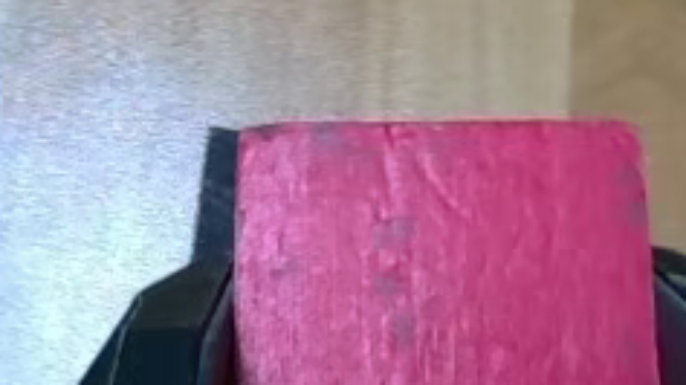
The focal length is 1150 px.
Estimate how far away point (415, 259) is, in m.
0.114
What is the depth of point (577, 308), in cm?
11.2
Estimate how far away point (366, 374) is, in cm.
11.2
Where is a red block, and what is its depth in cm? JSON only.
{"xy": [447, 293], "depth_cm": 11.3}
